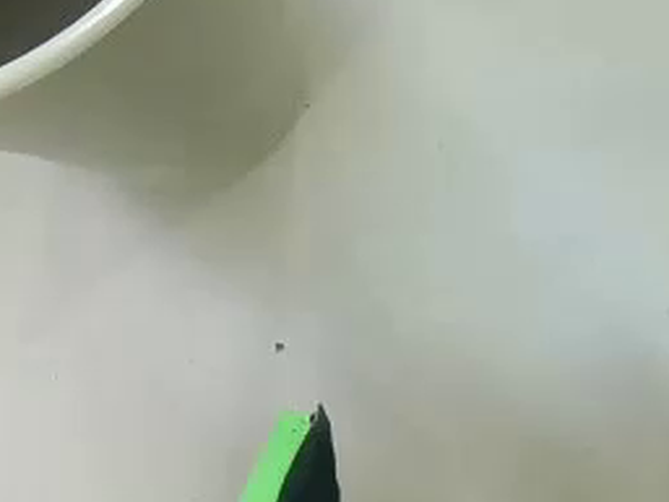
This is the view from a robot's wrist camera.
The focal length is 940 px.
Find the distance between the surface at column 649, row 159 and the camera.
Approximately 9.9 in.
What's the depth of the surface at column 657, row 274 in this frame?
Approximately 9.8 in.
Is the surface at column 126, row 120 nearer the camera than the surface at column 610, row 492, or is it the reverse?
The surface at column 126, row 120.
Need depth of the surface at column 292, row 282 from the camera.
Approximately 10.1 in.
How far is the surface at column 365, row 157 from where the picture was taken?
Approximately 10.1 in.
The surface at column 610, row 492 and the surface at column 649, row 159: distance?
Approximately 3.8 in.
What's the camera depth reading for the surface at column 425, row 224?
Approximately 10.1 in.
